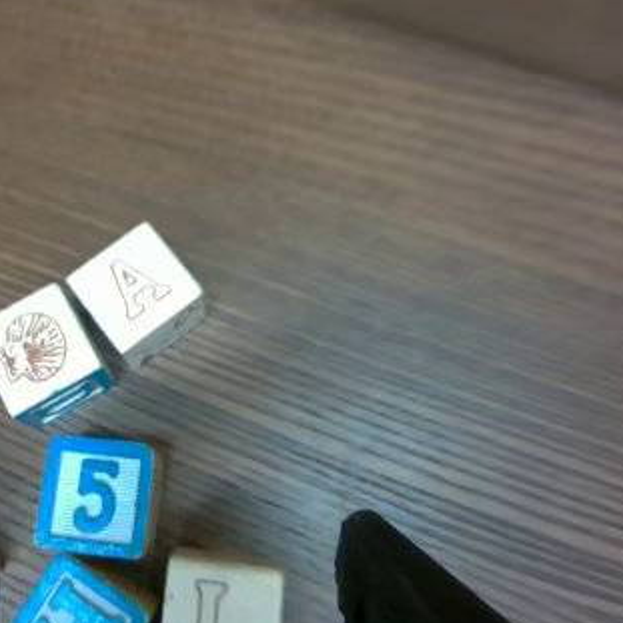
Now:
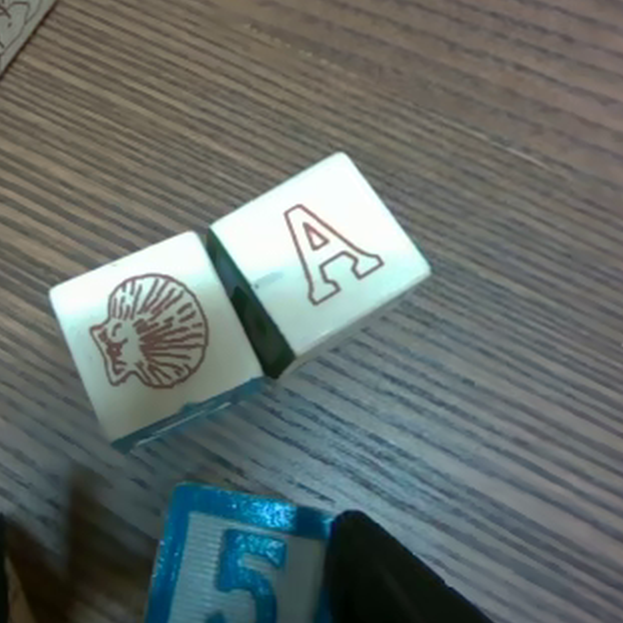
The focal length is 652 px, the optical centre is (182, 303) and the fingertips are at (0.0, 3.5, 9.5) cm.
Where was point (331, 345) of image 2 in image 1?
[157, 344]
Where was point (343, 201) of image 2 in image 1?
[146, 253]
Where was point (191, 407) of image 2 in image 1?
[58, 391]
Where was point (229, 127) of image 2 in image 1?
[95, 205]
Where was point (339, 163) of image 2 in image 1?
[143, 229]
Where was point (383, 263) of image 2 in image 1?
[172, 289]
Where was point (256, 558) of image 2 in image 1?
[101, 474]
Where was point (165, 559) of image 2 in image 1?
[48, 482]
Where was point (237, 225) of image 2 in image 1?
[81, 276]
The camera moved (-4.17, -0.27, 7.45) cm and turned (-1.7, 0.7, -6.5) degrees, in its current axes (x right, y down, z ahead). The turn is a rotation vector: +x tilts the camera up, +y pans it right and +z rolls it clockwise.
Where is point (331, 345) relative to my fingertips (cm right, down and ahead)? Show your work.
In image 1: (157, 344)
Lens distortion: small
With the camera's turn undone = (157, 344) rotated by (1.7, -0.7, 6.5) degrees = (146, 321)
Shift in x = 146 - 331 = -185 px
Pixels from centre = 146 - 182 = -36 px
Depth = (focal length * move right - pixels from centre * move ahead) / shift = (652 * (-4.17) - (-36) * 7.45) / (-185) = (-2718.84 - (-268.2)) / (-185) = -2450.64 / (-185) = 13.2 cm
Right of the camera = (x - centre x) * depth / focal length = (331 - 182) * 13.2 / 652 = 3.0 cm
Down from the camera = (y - centre y) * depth / focal length = (345 - 303) * 13.2 / 652 = 0.9 cm
Offset = (right, down, depth) - fingertips = (3.0, 0.9, 13.2) - (0.0, 3.5, 9.5) = (3.0, -2.6, 3.7) cm
Would the fingertips close on that exact spot? no
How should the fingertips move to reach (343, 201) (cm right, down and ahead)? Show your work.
In image 1: (146, 253)
Lens distortion: small
With the camera's turn undone = (146, 253) rotated by (1.7, -0.7, 6.5) degrees = (145, 229)
Shift in x = 145 - 343 = -198 px
Pixels from centre = 145 - 182 = -37 px
Depth = (focal length * move right - pixels from centre * move ahead) / shift = (652 * (-4.17) - (-37) * 7.45) / (-198) = (-2718.84 - (-275.65)) / (-198) = -2443.19 / (-198) = 12.3 cm
Right of the camera = (x - centre x) * depth / focal length = (343 - 182) * 12.3 / 652 = 3.0 cm
Down from the camera = (y - centre y) * depth / focal length = (201 - 303) * 12.3 / 652 = -1.9 cm
Offset = (right, down, depth) - fingertips = (3.0, -1.9, 12.3) - (0.0, 3.5, 9.5) = (3.0, -5.4, 2.8) cm
Would the fingertips close on that exact spot? no
